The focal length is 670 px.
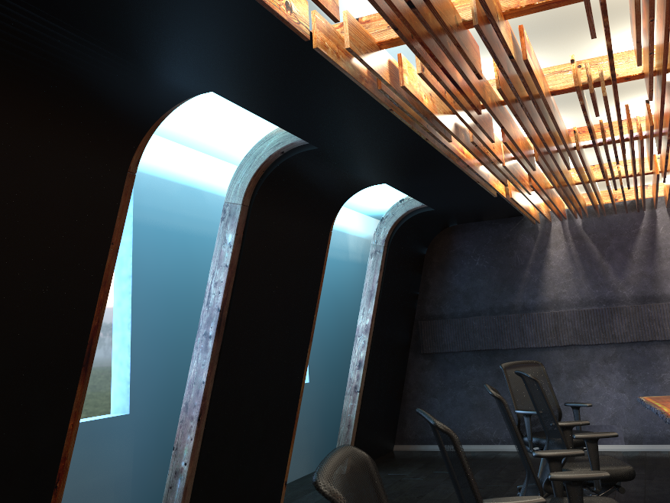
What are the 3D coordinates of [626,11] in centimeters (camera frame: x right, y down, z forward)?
(198, -162, 436)

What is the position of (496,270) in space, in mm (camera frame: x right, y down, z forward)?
(2267, 254, 9471)

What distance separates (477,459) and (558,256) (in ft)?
9.28

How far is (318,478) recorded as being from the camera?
1.62 metres

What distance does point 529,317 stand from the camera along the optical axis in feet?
30.2

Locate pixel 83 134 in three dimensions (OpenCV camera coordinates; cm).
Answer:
(-144, -67, 380)

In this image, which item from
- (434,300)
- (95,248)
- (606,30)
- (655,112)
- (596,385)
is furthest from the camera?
(434,300)

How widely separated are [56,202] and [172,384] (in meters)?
2.96

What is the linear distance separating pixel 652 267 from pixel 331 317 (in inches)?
169

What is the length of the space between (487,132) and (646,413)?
5454 millimetres

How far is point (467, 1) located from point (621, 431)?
6.99m

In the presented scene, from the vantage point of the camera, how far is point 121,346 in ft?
19.4

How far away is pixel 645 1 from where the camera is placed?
3.06m

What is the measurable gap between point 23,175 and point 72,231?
0.48 meters

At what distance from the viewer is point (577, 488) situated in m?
3.48

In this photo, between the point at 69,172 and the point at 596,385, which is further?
the point at 596,385

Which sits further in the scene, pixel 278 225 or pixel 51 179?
pixel 278 225

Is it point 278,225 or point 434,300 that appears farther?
point 434,300

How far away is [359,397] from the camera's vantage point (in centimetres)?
843

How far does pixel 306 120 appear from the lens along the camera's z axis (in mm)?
4633

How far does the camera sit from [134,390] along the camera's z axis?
5.88 meters

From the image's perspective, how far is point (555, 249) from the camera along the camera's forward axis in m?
9.17

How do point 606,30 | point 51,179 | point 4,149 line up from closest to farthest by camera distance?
point 606,30, point 4,149, point 51,179
